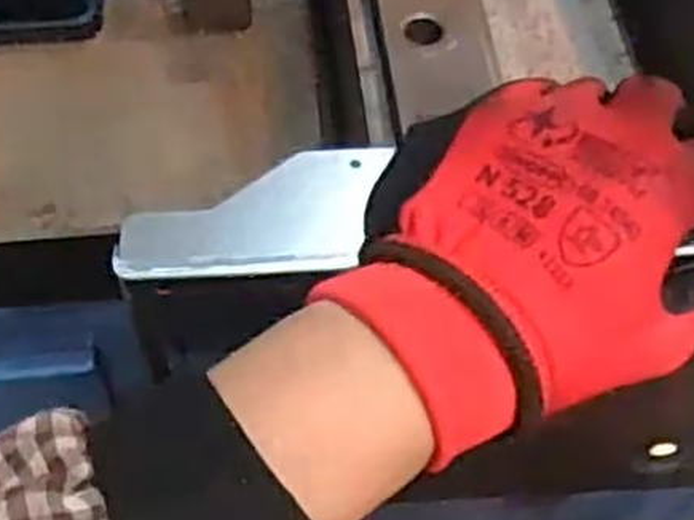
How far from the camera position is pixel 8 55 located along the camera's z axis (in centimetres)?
44.8

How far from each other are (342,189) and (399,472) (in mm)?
107

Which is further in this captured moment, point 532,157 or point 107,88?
point 107,88

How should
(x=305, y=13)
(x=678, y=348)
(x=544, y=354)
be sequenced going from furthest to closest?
(x=305, y=13) > (x=678, y=348) > (x=544, y=354)

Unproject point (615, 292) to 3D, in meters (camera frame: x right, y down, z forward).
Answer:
(0.069, 0.008, 0.256)

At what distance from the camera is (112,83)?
44.0 cm

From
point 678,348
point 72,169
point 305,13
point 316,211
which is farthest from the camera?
point 305,13

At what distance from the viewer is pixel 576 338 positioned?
255 millimetres

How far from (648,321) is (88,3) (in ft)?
1.026

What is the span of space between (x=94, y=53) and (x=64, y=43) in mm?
16

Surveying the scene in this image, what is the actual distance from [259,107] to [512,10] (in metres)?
0.133

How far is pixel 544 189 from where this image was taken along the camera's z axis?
25.9cm

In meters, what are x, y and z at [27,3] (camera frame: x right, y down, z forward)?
(-0.150, -0.121, 0.458)

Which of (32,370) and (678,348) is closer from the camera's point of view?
(678,348)

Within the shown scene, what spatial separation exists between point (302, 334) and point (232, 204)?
0.080m

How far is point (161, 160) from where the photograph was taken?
41.9cm

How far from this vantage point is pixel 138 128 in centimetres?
42.8

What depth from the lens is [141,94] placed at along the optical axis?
437mm

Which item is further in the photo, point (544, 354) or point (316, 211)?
point (316, 211)

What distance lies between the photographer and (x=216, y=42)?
1.492 feet

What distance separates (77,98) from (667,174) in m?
0.276

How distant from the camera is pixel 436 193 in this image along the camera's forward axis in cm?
27.0

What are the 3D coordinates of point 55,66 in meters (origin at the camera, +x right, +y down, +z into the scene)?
(-0.133, -0.088, 0.445)
